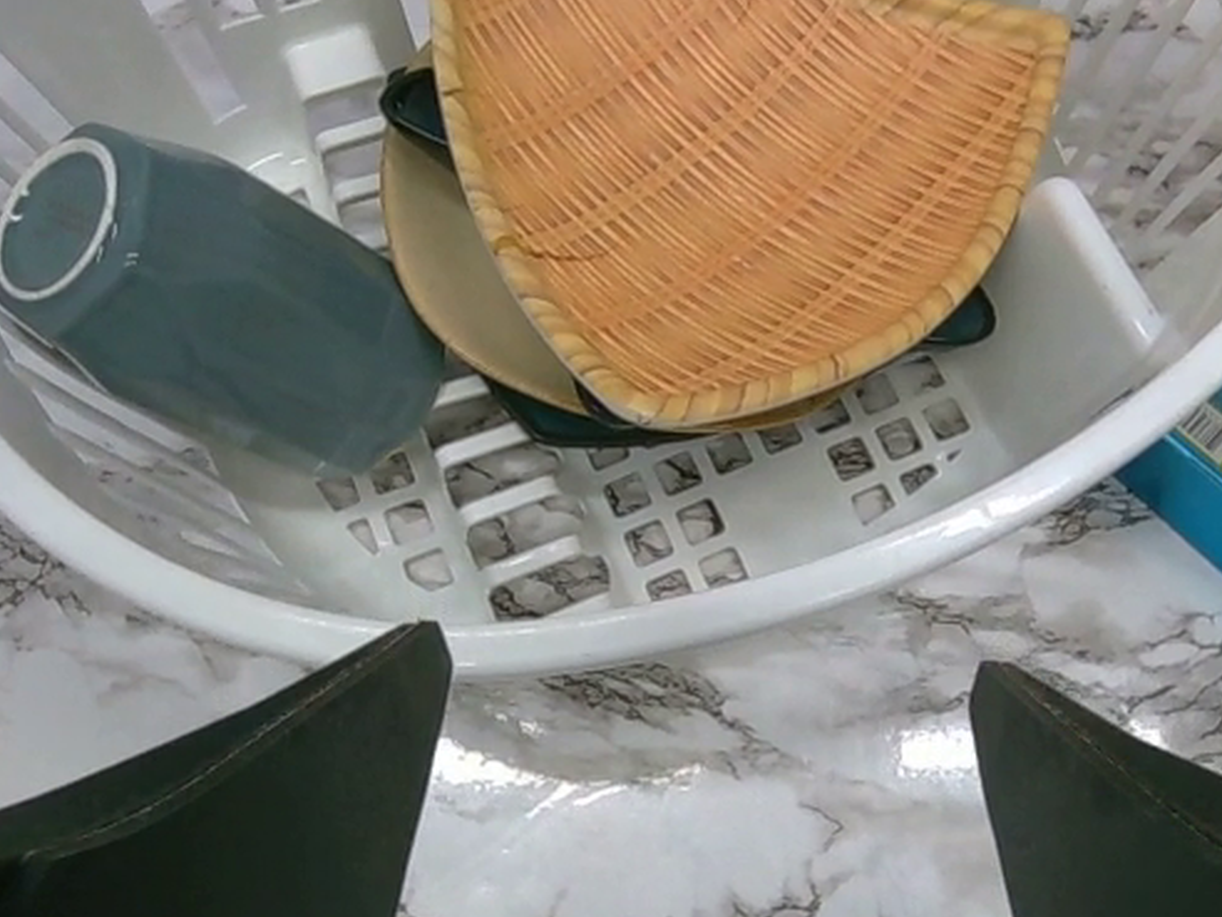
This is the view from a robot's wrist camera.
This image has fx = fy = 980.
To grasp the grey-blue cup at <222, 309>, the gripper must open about 7.4 centimeters.
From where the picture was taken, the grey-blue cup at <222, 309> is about 26.7 centimeters away.
